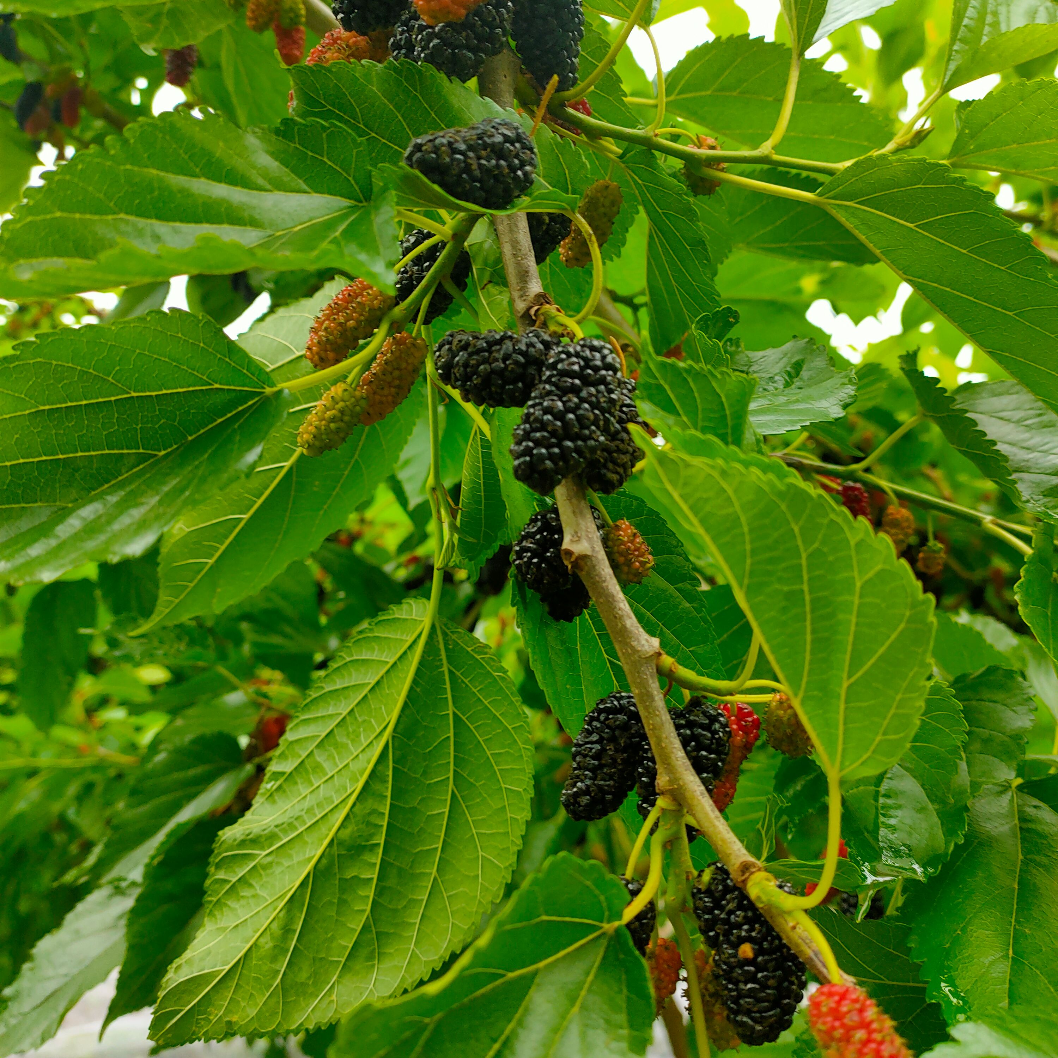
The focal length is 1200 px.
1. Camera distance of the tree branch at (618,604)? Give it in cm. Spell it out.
nineteen centimetres
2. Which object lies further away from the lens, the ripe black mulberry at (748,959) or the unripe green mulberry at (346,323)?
the unripe green mulberry
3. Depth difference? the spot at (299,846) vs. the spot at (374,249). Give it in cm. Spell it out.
four centimetres
